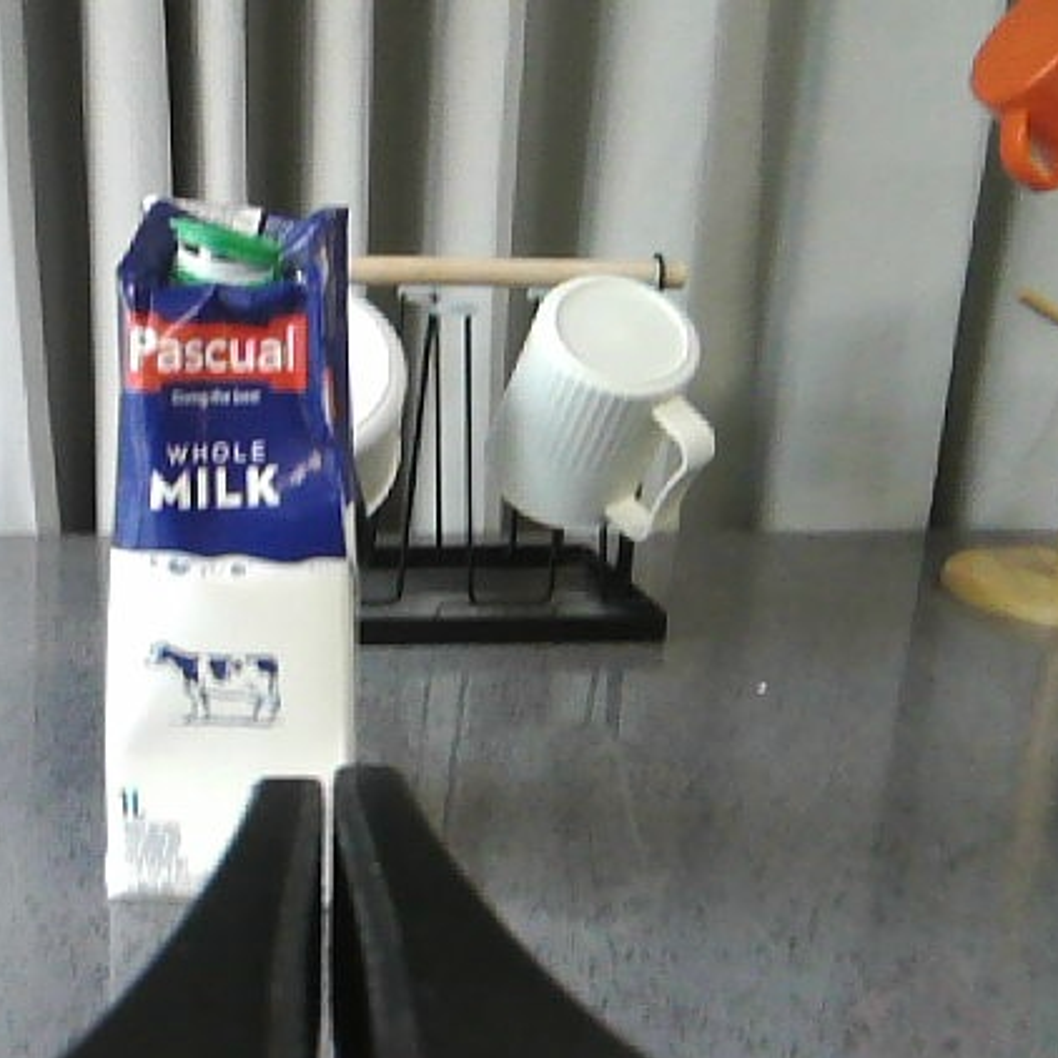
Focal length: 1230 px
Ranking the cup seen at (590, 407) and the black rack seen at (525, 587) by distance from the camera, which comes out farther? the black rack
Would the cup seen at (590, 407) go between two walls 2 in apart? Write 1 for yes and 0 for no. 0
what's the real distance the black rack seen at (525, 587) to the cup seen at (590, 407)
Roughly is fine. about 6 in
